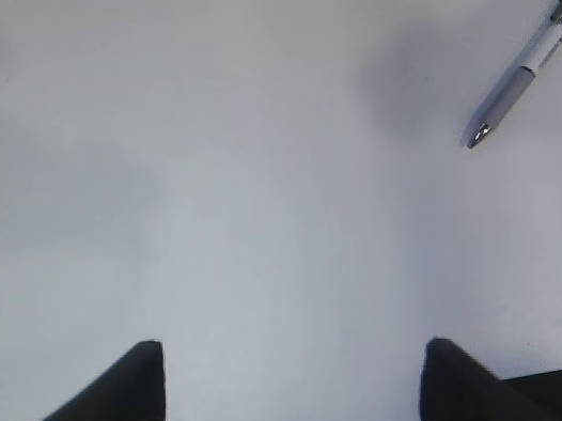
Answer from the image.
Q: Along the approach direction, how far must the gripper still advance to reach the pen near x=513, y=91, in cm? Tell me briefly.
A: 22.8 cm or so.
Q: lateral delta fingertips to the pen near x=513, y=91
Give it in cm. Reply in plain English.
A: 13.5 cm to the right to line up with the pen near x=513, y=91.
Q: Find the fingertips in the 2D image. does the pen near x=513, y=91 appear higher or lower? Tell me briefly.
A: The pen near x=513, y=91 is higher in the 2D image.
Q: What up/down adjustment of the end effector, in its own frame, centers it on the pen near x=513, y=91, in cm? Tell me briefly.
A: Roughly 4.1 cm up.
